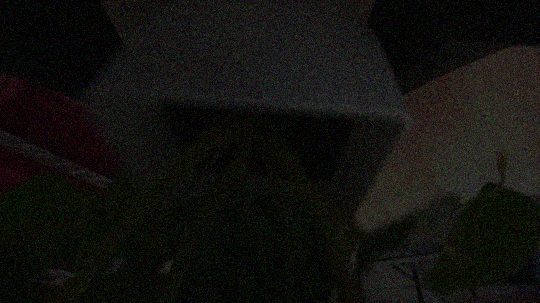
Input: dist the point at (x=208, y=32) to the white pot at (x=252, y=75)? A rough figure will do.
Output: 2 cm
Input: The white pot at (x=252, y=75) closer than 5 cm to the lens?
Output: No
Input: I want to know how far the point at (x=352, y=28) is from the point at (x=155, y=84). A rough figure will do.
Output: 6 cm
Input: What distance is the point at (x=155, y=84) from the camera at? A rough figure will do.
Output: 6 cm
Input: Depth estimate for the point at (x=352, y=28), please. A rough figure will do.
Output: 8 cm
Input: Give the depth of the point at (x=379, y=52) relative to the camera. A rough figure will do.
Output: 7 cm
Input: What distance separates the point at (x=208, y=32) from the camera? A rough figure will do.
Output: 7 cm
